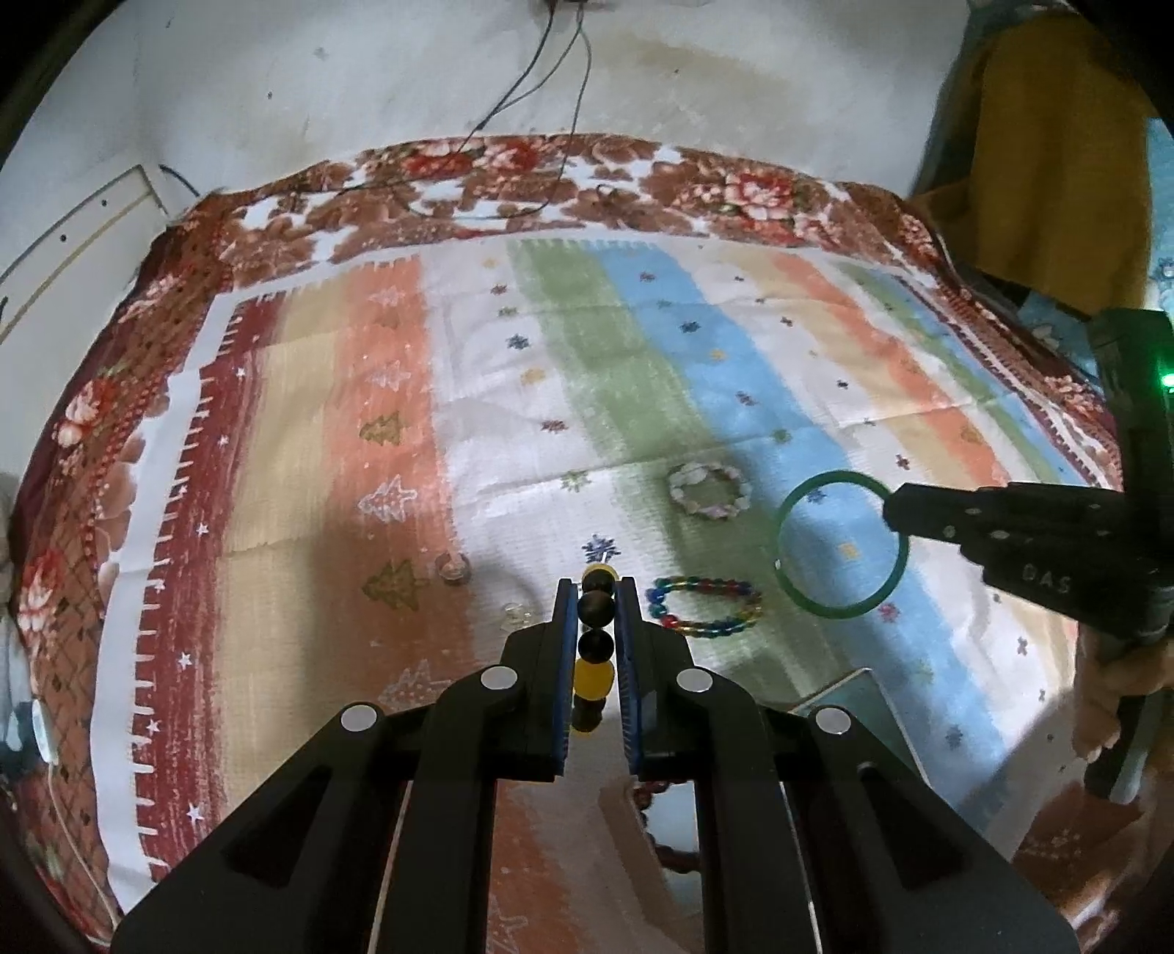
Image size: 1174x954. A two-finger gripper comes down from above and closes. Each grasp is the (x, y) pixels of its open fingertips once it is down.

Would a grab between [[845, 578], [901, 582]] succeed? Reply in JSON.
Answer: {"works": true}

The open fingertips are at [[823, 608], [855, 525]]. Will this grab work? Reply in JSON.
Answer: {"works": false, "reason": "slips"}

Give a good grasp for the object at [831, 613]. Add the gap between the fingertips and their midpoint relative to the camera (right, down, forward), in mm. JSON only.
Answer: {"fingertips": [[880, 561], [884, 614]], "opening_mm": 33, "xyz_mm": [156, 56, 204]}

